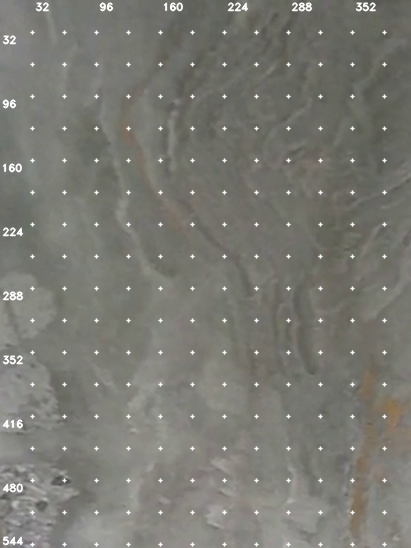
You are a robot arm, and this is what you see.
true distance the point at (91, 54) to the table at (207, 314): 4.6 centimetres.
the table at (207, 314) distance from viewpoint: 12.0 centimetres.
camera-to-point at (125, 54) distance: 10.8 centimetres.
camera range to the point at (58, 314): 12.0 centimetres.
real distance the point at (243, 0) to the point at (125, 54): 2.0 centimetres.
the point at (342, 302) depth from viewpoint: 11.9 centimetres.
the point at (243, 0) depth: 10.6 centimetres.
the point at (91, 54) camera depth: 10.8 centimetres.
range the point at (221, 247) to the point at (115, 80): 3.1 centimetres.
